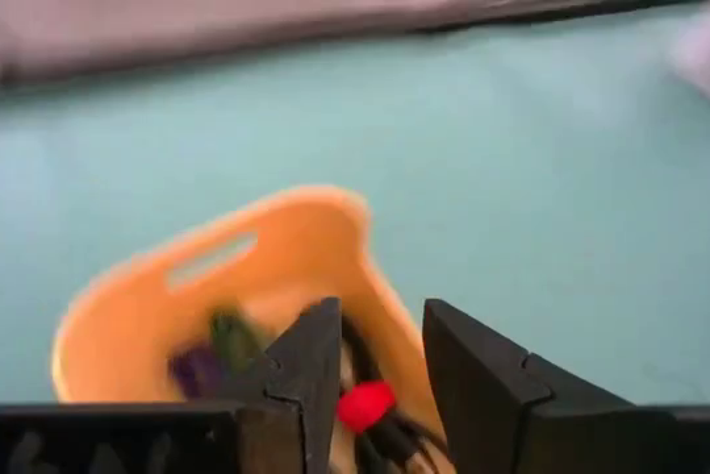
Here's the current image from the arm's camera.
**Question:** How far is the red strap from where the picture was taken?
**Answer:** ~22.0 centimetres

**Question:** Up or down in the image to point at the red strap?
**Answer:** down

